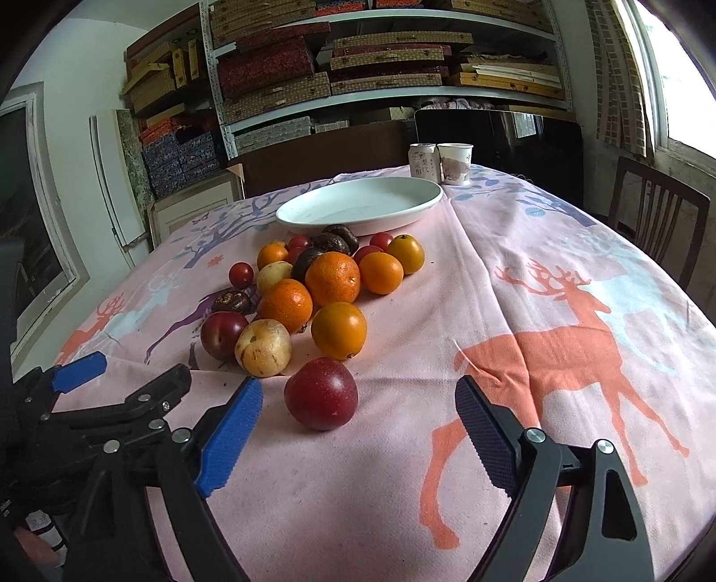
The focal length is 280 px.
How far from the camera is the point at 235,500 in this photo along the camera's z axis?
0.106 meters

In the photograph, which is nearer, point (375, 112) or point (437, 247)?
point (437, 247)

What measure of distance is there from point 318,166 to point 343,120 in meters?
0.288

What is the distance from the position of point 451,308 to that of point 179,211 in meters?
1.538

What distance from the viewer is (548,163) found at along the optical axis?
1.034m

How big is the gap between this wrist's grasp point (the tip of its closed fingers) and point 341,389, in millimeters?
12

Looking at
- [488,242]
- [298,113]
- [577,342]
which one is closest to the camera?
[577,342]

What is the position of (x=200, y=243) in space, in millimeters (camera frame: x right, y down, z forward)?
(-323, -126, 482)

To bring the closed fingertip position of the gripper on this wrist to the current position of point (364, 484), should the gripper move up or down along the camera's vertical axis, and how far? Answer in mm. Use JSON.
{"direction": "down", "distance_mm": 48}

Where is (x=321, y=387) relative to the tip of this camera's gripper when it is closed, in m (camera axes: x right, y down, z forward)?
(-0.020, 0.004, 0.001)

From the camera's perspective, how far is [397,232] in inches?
13.62

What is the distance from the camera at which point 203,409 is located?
163 mm

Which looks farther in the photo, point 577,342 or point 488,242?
point 488,242

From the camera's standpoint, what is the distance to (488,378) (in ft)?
0.489

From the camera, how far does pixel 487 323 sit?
0.186 meters

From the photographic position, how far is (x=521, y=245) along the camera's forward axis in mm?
269

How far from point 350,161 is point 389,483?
1319 millimetres

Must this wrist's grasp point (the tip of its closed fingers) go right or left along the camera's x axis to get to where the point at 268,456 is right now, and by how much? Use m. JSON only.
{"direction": "left", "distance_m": 0.051}

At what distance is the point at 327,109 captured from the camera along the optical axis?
1147mm

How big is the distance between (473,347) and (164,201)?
166.4cm

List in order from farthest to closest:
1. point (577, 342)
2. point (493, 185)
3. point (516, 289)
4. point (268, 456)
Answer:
point (493, 185), point (516, 289), point (577, 342), point (268, 456)

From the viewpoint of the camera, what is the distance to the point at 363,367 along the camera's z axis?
174 millimetres

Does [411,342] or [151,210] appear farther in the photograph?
[151,210]

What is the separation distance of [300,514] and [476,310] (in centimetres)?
18.1

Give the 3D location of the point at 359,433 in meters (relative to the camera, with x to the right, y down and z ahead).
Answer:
(0.000, 0.068, 0.136)

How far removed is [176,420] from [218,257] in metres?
0.297

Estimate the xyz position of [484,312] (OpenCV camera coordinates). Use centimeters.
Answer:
(9.6, 0.5, 19.6)
